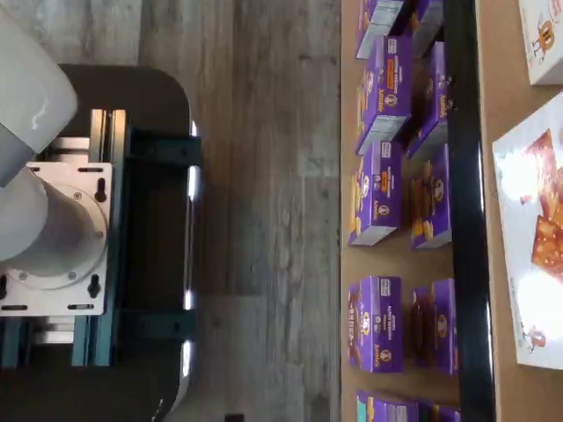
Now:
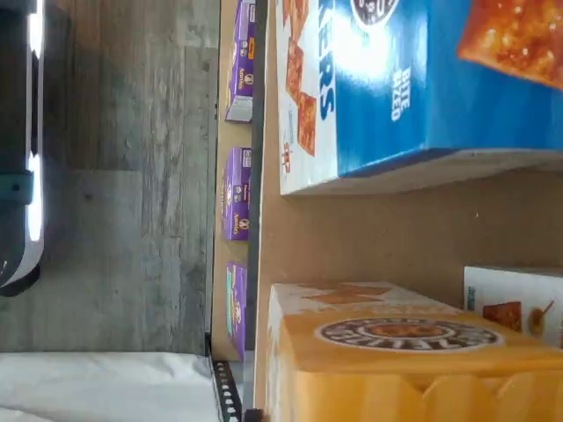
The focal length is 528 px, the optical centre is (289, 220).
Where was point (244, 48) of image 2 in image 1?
[377, 182]
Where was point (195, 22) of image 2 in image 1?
[315, 155]
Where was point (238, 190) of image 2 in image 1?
[378, 320]
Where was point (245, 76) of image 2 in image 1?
[380, 207]
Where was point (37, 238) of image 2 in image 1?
[187, 373]
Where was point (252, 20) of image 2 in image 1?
[384, 156]
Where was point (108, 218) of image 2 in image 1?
[235, 344]
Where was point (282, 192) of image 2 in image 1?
[521, 361]
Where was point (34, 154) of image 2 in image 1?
[187, 290]
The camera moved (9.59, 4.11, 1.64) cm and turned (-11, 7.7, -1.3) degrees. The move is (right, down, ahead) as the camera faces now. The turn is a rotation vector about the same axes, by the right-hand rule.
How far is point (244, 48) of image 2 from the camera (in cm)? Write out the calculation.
Same point in image 1: (377, 182)
Lens distortion: small
Without the rotation = (377, 182) rotated by (11, -7.7, 1.3) degrees = (309, 80)
Shift in x = 309 - 244 = 65 px
Pixels from centre = 309 - 289 = 20 px
Depth = (focal length · move right - pixels from centre · move ahead) / shift = (528 · 9.59 - 20 · 1.64) / 65 = (5063.52 - 32.8) / 65 = 5030.72 / 65 = 77.4 cm
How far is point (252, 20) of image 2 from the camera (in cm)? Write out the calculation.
Same point in image 1: (384, 156)
Lens distortion: small
Without the rotation = (384, 156) rotated by (11, -7.7, 1.3) degrees = (317, 53)
Shift in x = 317 - 252 = 65 px
Pixels from centre = 317 - 289 = 28 px
Depth = (focal length · move right - pixels from centre · move ahead) / shift = (528 · 9.59 - 28 · 1.64) / 65 = (5063.52 - 45.92) / 65 = 5017.6 / 65 = 77.2 cm
